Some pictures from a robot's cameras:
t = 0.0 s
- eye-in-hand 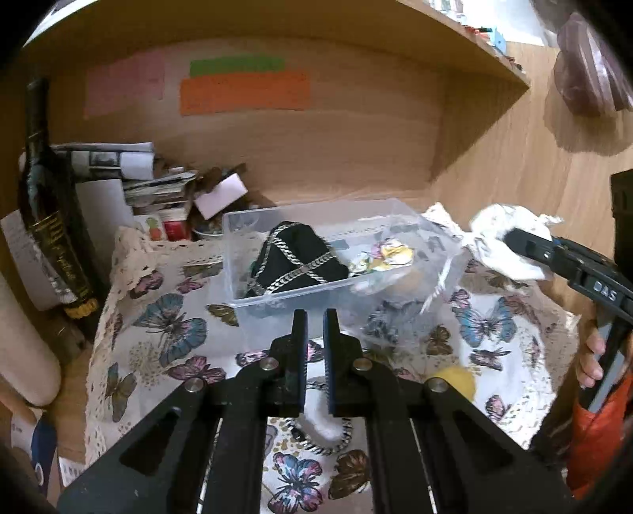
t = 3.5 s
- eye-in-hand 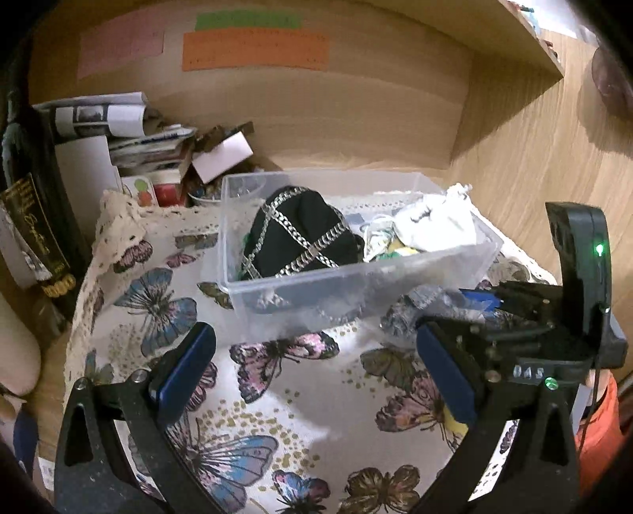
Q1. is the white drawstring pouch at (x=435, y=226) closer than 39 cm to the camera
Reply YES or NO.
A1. YES

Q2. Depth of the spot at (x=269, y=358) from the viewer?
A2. Roughly 16.0 cm

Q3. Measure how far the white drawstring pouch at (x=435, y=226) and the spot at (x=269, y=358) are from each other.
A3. Roughly 16.9 cm

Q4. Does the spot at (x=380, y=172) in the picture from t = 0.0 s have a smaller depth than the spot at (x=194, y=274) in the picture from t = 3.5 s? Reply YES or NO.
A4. NO

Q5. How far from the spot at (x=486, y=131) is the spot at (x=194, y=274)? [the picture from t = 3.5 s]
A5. Roughly 52.5 cm

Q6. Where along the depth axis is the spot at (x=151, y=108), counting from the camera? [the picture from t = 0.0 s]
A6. Roughly 25.0 cm

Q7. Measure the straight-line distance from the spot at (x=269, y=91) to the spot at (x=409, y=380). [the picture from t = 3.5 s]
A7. Roughly 36.9 cm

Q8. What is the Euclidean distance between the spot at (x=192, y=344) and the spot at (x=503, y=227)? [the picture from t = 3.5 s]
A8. Roughly 48.5 cm

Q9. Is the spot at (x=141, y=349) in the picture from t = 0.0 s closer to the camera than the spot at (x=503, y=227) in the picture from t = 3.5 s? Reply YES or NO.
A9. YES

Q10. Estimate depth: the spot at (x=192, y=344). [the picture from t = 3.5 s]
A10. Roughly 7.6 cm

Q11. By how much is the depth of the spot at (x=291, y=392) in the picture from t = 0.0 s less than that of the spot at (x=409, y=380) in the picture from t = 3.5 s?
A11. 8.6 cm

